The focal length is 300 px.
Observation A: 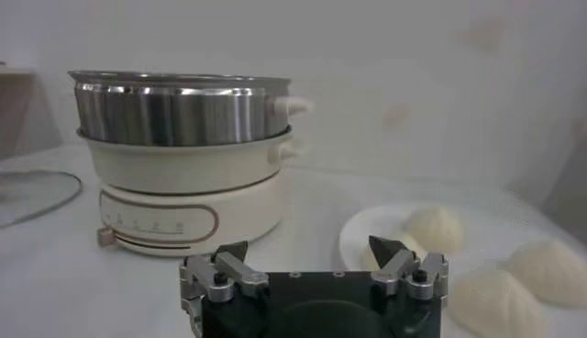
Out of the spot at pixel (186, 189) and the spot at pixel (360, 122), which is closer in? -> spot at pixel (186, 189)
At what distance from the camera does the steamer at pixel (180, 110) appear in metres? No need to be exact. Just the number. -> 0.31
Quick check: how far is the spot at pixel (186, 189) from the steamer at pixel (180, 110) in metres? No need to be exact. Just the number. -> 0.09
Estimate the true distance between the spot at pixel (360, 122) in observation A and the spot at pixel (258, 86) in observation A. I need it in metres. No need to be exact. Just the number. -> 0.40
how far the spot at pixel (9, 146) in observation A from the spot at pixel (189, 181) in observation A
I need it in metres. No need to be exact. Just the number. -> 0.57
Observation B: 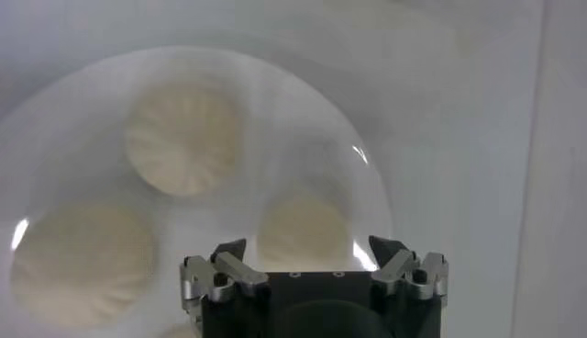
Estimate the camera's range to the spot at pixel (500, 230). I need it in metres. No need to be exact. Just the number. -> 0.35
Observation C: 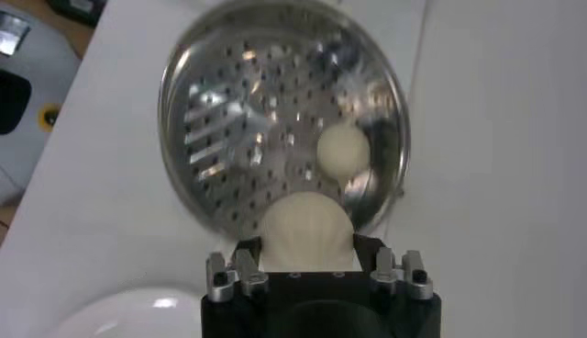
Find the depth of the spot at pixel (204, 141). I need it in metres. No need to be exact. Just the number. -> 0.36
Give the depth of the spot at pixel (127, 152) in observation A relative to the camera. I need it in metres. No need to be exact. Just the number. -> 0.32
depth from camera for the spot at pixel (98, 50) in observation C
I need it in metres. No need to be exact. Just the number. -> 0.46
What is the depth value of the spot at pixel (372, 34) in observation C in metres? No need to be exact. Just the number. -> 0.65
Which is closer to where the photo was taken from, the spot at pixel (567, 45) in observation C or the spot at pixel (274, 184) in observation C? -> spot at pixel (274, 184) in observation C
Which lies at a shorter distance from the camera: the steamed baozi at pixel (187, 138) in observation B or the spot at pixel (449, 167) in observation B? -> steamed baozi at pixel (187, 138) in observation B
